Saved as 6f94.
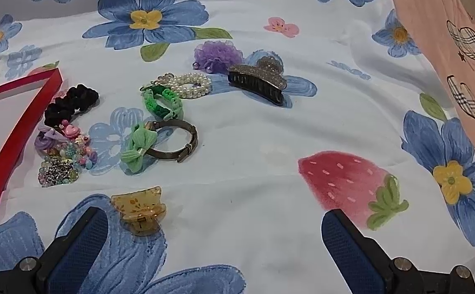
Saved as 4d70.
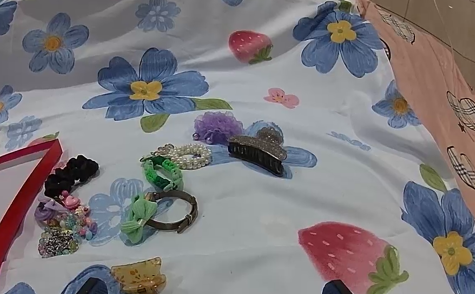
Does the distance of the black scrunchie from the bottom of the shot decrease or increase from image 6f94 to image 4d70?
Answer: decrease
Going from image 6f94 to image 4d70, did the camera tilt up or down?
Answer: up
